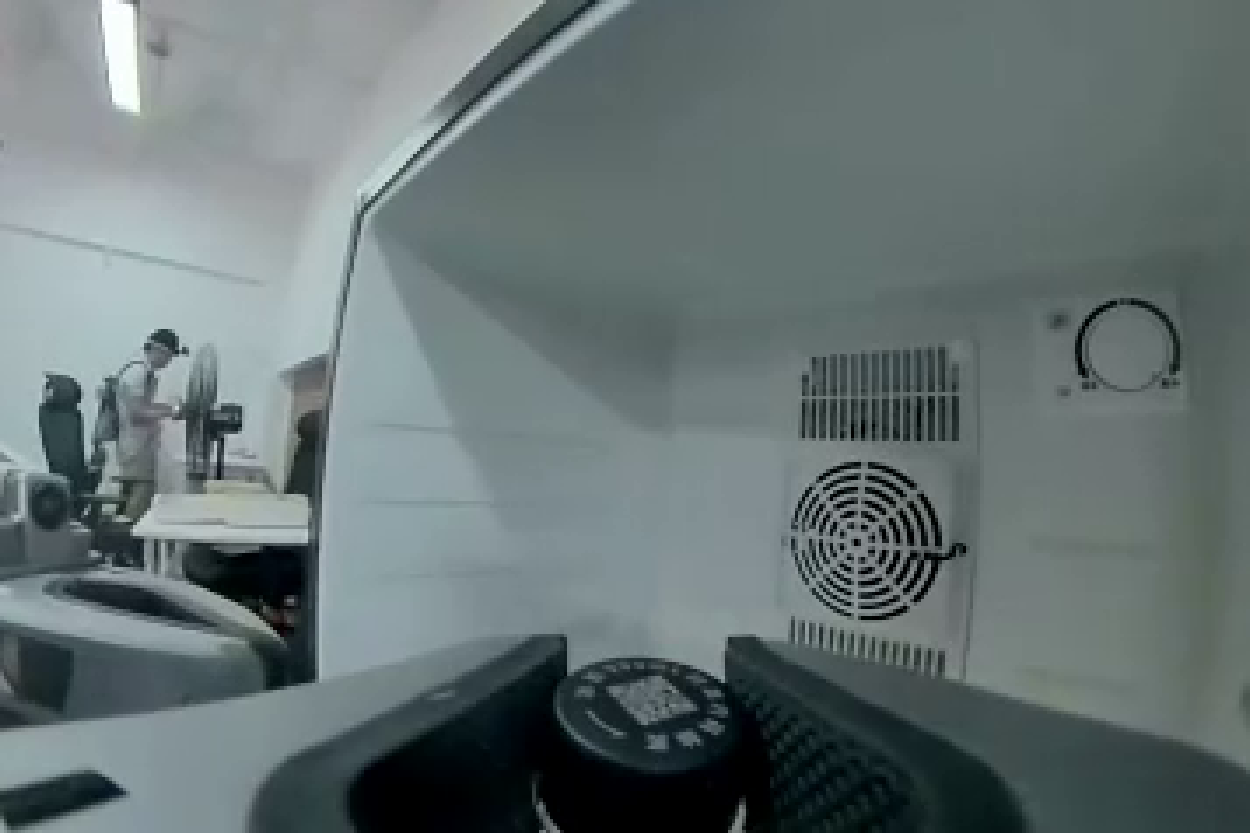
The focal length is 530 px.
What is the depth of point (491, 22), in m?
1.649
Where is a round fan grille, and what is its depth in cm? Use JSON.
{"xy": [873, 544], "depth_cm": 25.5}
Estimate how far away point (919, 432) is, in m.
0.252
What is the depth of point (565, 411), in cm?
34.1
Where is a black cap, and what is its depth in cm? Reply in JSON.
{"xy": [607, 799], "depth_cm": 7.2}
